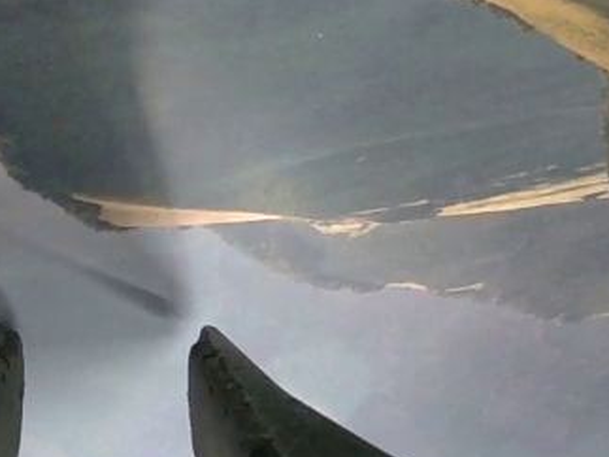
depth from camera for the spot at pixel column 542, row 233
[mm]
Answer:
I'd estimate 175 mm.
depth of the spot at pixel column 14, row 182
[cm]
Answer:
It's 12.0 cm away.
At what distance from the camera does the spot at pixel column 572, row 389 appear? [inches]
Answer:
Roughly 8.6 in from the viewpoint.
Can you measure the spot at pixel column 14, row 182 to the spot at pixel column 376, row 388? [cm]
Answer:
Somewhere around 10.0 cm.
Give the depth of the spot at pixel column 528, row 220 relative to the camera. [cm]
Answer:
Looks like 17.2 cm.
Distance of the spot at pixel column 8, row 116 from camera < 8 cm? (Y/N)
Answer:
N
